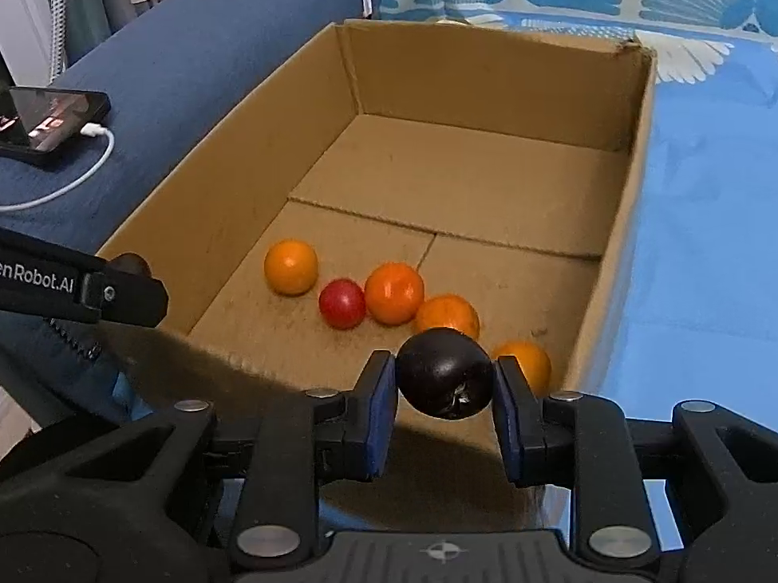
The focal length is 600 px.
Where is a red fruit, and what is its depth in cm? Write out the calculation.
Location: (342, 305)
Edges: (339, 278), (344, 328)
Size in the image = sqrt((344 - 339)**2 + (328 - 278)**2) = 50 px
Real size ~ 3.3 cm
Distance from the camera = focal length * real size / size in the image = 600 * 3.3 / 50 = 39.6 cm
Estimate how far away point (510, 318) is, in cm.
38.6
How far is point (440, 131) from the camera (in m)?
0.543
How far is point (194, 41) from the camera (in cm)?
50.5
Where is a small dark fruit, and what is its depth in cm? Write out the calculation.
Location: (444, 373)
Edges: (444, 328), (444, 419)
Size in the image = 419 - 328 = 91 px
Real size ~ 2.2 cm
Distance from the camera = focal length * real size / size in the image = 600 * 2.2 / 91 = 14.5 cm
